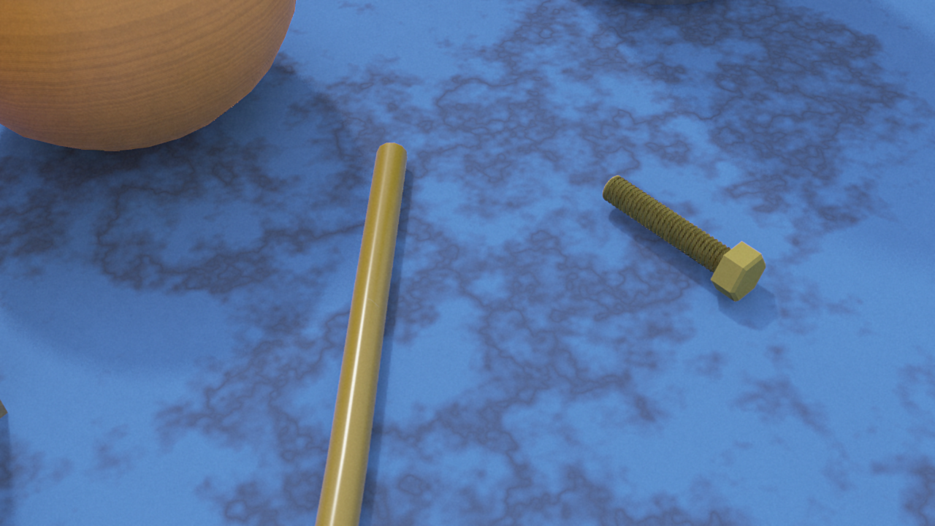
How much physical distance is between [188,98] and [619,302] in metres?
0.093

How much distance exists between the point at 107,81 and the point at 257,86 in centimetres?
5.9

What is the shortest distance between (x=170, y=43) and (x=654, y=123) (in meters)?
0.106

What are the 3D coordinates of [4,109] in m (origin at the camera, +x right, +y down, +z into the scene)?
(-0.089, -0.030, 0.201)

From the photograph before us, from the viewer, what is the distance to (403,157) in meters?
0.222

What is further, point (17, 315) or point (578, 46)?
point (578, 46)

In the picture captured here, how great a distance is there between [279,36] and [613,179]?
0.076 m

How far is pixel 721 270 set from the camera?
0.195 meters

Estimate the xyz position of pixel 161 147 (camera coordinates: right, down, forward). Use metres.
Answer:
(-0.069, -0.026, 0.234)

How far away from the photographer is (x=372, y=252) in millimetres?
201

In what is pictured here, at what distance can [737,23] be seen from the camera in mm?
263

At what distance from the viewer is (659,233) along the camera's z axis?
0.205 meters

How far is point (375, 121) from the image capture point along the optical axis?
0.783ft

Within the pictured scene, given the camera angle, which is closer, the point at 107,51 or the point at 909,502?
the point at 909,502

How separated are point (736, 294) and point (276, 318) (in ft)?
0.285

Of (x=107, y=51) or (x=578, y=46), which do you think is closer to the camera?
(x=107, y=51)

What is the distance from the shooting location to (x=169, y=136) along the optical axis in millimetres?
217

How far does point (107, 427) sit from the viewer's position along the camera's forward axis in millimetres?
182

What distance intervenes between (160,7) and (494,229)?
0.077 metres

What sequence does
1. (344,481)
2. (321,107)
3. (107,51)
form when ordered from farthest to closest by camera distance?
1. (321,107)
2. (107,51)
3. (344,481)

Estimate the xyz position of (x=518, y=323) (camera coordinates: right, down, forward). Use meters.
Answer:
(0.010, 0.011, 0.196)

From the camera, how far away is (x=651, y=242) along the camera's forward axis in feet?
0.689

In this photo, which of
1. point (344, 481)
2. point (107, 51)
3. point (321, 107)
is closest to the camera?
point (344, 481)
